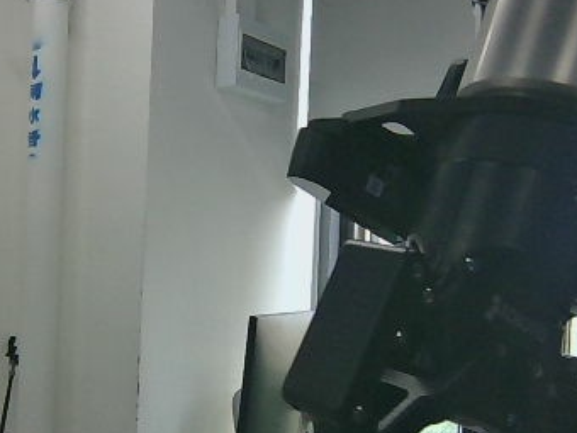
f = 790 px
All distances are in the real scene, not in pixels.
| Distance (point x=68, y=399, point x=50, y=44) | 1.2 meters |
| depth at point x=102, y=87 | 2.6 meters |
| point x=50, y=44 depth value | 2.6 meters |
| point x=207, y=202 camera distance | 2.7 meters |
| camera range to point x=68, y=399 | 2.6 meters |
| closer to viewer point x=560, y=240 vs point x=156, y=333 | point x=560, y=240 |
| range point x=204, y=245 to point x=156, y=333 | 0.4 meters |
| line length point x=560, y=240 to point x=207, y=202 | 2.4 meters |
